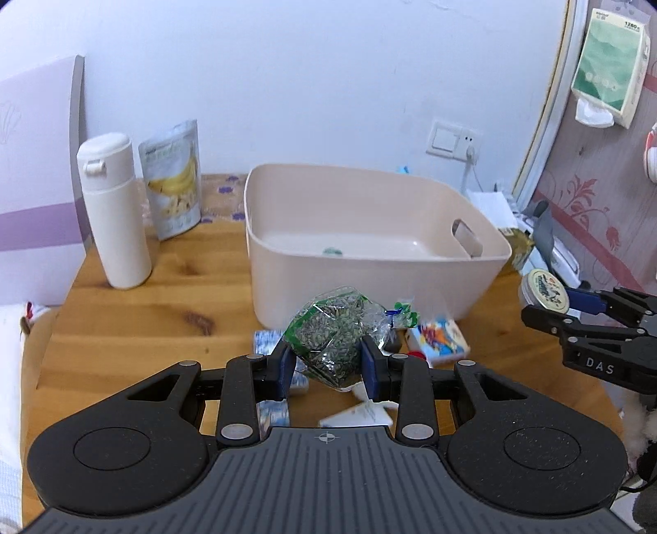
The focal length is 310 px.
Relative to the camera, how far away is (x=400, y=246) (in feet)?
1.583

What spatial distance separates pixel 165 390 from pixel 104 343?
0.849ft

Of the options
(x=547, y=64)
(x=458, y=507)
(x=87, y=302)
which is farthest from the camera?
(x=547, y=64)

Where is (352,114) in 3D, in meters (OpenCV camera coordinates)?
(0.055, -0.330, 0.596)

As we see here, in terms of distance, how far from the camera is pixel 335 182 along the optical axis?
0.412 meters

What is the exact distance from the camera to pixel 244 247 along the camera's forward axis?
424mm

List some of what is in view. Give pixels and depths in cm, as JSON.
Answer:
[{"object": "beige bin", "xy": [370, 242], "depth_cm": 47.3}, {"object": "desk", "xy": [136, 321], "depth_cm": 29.1}]

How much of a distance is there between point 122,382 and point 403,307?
0.950 ft

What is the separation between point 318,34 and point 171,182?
1.302 ft

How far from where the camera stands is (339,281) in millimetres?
257

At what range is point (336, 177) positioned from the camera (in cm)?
40.9

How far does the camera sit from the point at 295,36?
0.459 m

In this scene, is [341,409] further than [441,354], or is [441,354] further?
[441,354]

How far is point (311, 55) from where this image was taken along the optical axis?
1.613 ft

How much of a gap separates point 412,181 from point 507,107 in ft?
1.754

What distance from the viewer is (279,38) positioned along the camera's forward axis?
45.4 centimetres

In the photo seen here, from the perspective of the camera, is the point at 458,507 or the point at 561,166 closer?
the point at 458,507

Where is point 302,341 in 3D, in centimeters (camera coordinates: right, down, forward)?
(-1.1, 3.2, 13.3)
